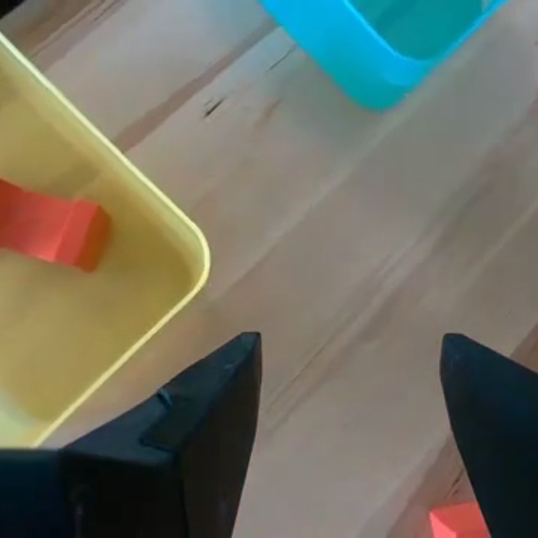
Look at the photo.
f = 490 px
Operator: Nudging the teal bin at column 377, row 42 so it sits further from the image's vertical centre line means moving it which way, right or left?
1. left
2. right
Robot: 2
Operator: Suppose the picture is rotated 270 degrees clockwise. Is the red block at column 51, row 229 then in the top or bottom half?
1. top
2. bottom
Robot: 2
